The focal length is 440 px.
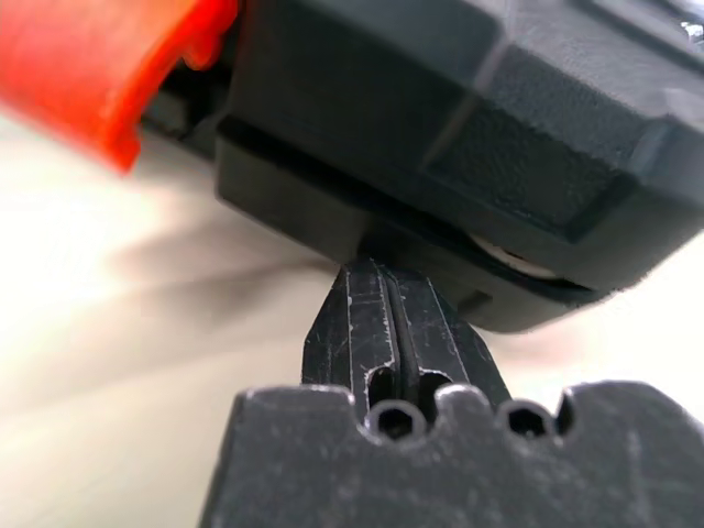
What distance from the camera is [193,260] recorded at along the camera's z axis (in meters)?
0.103

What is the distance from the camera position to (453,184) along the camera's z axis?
6.6cm

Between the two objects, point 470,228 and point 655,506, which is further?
point 470,228

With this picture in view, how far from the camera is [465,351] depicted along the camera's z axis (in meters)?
0.062

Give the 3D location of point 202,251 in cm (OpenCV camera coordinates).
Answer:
(-3.5, -0.3, 10.4)

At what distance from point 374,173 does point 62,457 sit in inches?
2.98

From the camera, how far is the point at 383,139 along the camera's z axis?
2.52 inches

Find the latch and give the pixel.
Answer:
(99, 61)

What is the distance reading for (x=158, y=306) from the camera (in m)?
0.096

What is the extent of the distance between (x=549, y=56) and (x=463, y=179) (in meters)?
0.019

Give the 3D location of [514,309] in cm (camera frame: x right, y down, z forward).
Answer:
(3.4, 0.9, 8.8)

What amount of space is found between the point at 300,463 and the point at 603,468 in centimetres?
3.1

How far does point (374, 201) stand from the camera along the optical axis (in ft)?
0.249

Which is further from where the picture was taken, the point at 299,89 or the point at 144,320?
the point at 144,320

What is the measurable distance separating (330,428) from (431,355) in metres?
0.019

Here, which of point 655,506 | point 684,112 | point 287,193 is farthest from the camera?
point 287,193

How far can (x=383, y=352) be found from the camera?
0.061 m

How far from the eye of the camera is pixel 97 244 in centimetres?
9.9
